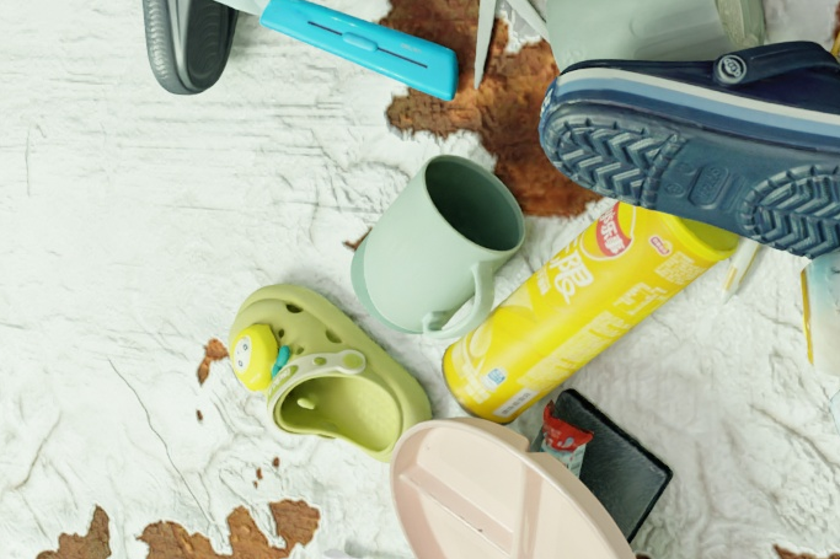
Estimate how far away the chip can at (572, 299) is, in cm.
72.4
